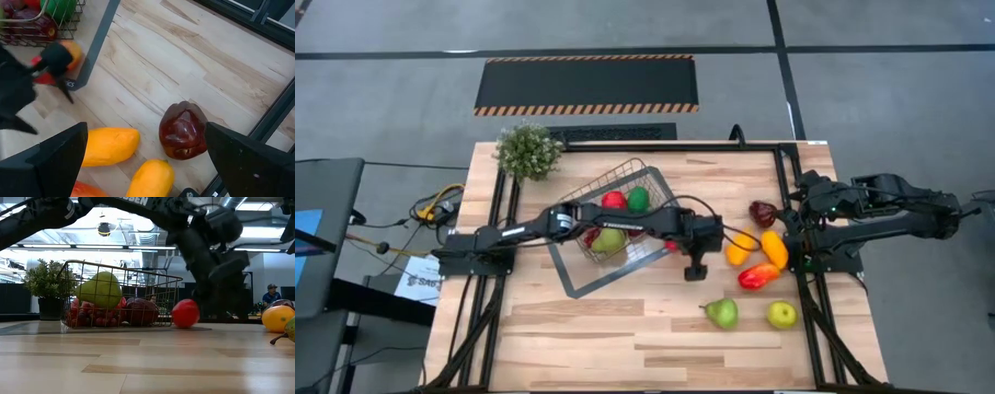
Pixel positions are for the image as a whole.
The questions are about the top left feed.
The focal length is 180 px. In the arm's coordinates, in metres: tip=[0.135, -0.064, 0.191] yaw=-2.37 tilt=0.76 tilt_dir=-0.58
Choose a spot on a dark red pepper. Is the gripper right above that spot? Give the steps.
Dark red pepper: pixel (183, 131)
Where the gripper would land: (159, 154)
Offset right in the image ≈ 0.035 m
Offset up in the image ≈ 0.025 m
Image right, in the arm's axes = (cos(yaw), sin(yaw)) = (cos(-2.37), sin(-2.37)) = (-0.717, -0.697)
Image up, in the arm's axes = (-sin(yaw), cos(yaw)) = (0.697, -0.717)
Move = offset right * image right + offset up * image up = 0.035 * (-0.717, -0.697) + 0.025 * (0.697, -0.717) = (-0.008, -0.042) m
Goal = tip + move = (0.135, -0.064) + (-0.008, -0.042) = (0.127, -0.106) m
Length of the move = sqrt((-0.008)^2 + (-0.042)^2) = 0.043 m
Lined up (within 0.02 m)? 0.043 >= 0.02, so no
